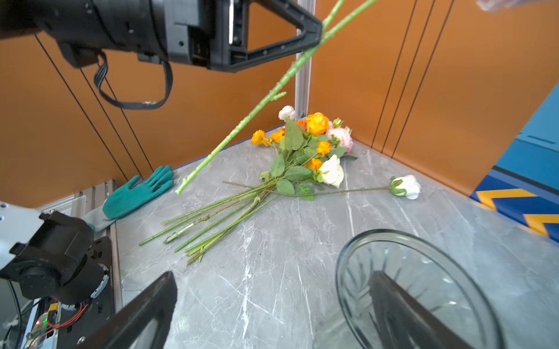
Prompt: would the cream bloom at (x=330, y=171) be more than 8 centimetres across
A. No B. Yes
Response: A

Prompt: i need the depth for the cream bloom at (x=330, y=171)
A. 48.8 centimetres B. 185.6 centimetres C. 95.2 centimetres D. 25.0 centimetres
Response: A

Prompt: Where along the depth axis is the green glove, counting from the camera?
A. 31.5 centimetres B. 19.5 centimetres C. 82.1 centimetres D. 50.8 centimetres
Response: D

